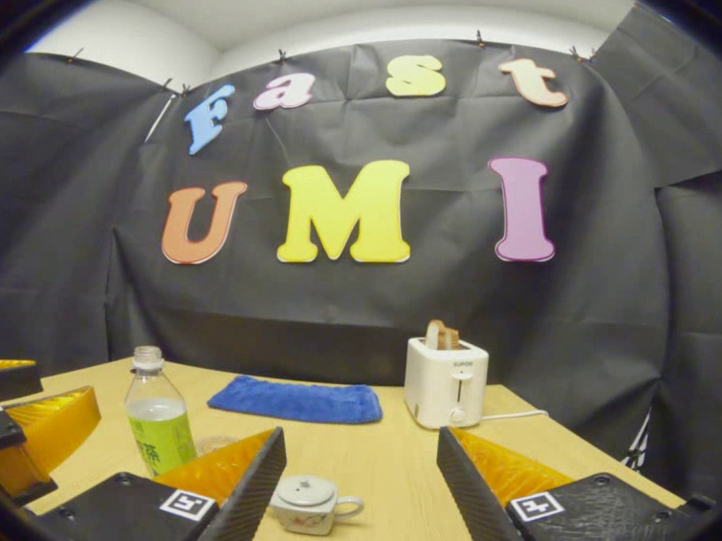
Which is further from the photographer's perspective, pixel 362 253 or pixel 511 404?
pixel 362 253

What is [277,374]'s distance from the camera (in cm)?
75.9

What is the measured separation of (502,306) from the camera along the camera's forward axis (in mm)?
685

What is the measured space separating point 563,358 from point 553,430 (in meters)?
0.278

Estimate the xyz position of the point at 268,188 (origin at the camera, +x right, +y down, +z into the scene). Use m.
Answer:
(-0.279, -0.285, 0.864)

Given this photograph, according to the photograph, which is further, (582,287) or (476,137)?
(476,137)

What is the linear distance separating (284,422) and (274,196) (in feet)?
2.254

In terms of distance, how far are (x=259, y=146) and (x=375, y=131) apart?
1.254 feet

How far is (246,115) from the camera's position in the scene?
0.949 meters

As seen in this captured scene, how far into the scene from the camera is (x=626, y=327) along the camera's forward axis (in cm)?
54.3

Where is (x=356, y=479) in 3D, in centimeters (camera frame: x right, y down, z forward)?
(-0.8, 30.8, 31.0)

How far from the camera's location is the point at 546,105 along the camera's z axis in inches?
27.85

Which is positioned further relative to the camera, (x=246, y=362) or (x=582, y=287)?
(x=246, y=362)

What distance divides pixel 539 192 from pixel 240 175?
88.2cm

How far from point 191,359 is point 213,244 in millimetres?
412

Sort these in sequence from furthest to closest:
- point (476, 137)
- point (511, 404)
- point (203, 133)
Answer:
point (203, 133) > point (476, 137) > point (511, 404)

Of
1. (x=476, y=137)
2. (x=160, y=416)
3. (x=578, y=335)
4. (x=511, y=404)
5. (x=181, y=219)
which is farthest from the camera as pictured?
(x=181, y=219)

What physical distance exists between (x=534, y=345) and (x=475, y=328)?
0.167 meters

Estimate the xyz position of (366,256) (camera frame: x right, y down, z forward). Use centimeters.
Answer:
(1.4, -4.0, 77.0)

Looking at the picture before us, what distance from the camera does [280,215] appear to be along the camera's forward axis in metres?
0.837

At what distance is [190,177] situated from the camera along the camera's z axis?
937mm

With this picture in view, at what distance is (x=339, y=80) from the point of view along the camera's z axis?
0.906 metres

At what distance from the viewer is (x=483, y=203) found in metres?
0.711
